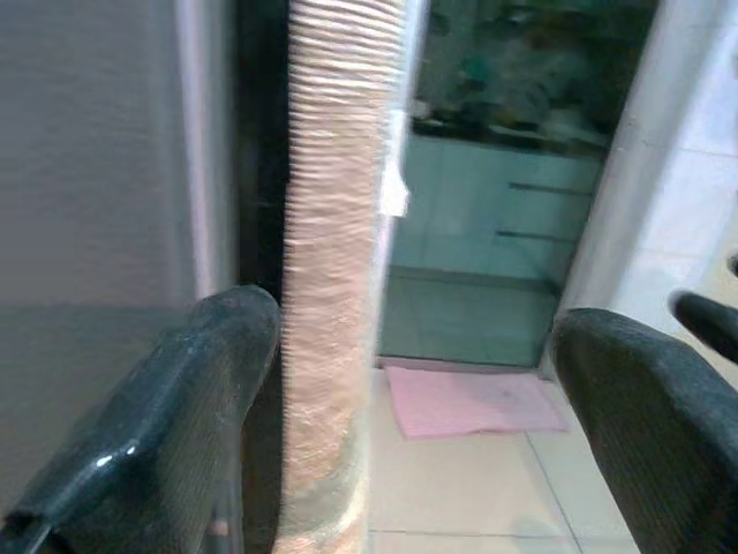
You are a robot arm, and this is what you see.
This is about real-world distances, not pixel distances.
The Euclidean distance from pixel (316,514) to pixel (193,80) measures 12.8 cm.
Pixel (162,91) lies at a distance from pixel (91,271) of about 4.5 cm.
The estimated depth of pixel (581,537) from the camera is 105.8 cm.
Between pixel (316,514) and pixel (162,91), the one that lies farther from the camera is pixel (316,514).
